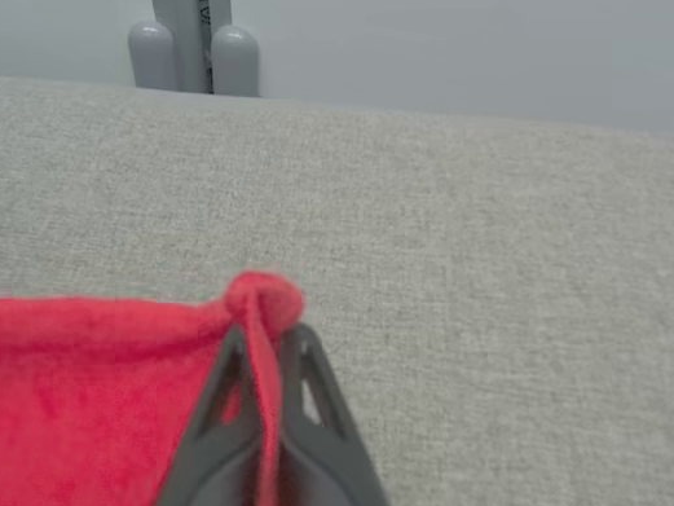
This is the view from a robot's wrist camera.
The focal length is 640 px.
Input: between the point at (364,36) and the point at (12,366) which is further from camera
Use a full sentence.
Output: Comparing the point at (364,36) with the point at (12,366), the object at greater depth is the point at (364,36).
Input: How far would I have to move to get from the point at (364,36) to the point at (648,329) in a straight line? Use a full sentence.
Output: The Euclidean distance from the point at (364,36) to the point at (648,329) measures 387 mm.
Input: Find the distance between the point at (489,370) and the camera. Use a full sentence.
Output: In this image, the depth of the point at (489,370) is roughly 168 mm.
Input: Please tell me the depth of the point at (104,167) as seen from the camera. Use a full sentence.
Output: The distance from the camera to the point at (104,167) comes out to 218 mm.
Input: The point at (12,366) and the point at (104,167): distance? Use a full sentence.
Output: The segment joining the point at (12,366) and the point at (104,167) has a length of 89 mm.
